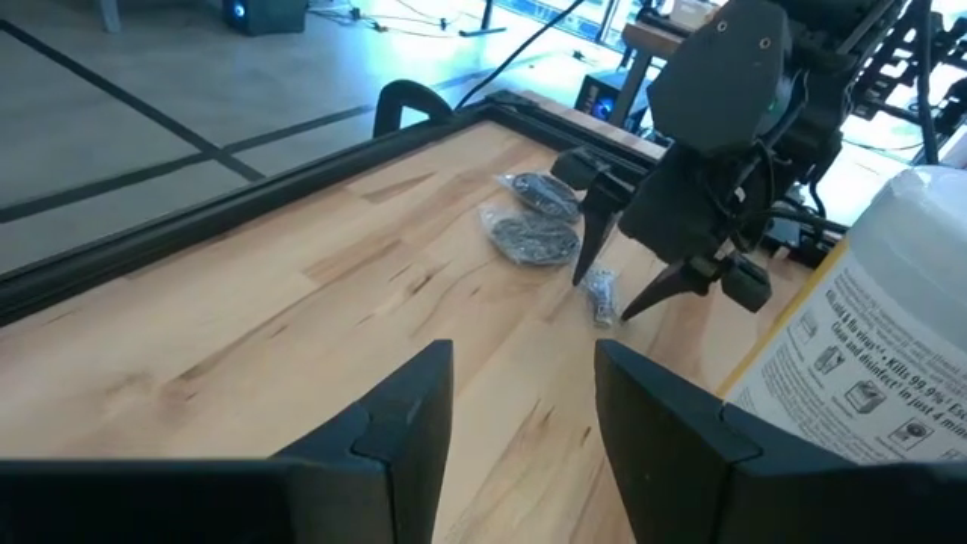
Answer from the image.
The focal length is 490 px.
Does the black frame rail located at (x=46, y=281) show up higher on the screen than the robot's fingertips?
yes
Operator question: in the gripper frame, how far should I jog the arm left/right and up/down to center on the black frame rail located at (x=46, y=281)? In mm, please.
left by 275 and down by 47
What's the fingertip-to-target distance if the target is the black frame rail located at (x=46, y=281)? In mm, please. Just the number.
329
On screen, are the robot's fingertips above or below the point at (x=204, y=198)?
below
